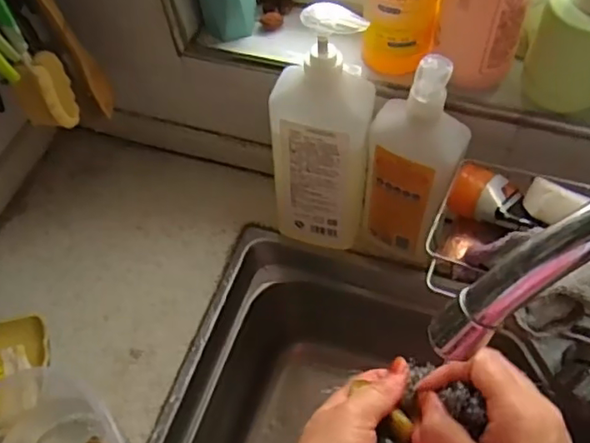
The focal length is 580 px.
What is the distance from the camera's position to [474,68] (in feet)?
1.762

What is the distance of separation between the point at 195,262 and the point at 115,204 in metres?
0.147

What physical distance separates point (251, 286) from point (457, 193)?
0.280 m

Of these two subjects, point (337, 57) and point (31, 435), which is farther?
point (31, 435)

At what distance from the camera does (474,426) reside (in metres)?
0.344

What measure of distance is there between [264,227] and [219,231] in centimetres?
5.5

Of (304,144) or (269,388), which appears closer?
(304,144)

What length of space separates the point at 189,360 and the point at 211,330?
40 mm

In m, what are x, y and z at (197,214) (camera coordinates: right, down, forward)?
(-0.122, -0.009, 0.734)

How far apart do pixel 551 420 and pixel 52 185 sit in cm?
66.3

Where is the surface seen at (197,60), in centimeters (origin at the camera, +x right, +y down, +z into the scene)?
(-11.0, -18.1, 65.6)

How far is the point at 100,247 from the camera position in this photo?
72.2cm

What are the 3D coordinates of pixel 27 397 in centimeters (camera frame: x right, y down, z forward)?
(-27.1, 17.8, 59.1)

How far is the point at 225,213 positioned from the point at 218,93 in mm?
147

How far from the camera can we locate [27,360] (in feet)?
2.018

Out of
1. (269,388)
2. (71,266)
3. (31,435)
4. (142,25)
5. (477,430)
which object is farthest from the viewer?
(269,388)

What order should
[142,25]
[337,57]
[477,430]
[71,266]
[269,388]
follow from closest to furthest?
[477,430], [337,57], [142,25], [71,266], [269,388]

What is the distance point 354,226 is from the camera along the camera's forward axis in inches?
27.12

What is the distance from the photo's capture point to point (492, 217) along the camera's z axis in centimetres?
49.6

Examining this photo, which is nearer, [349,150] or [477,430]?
[477,430]

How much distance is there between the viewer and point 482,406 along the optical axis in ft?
1.123

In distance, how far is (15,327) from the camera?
644 mm

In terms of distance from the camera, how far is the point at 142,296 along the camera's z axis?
672 millimetres
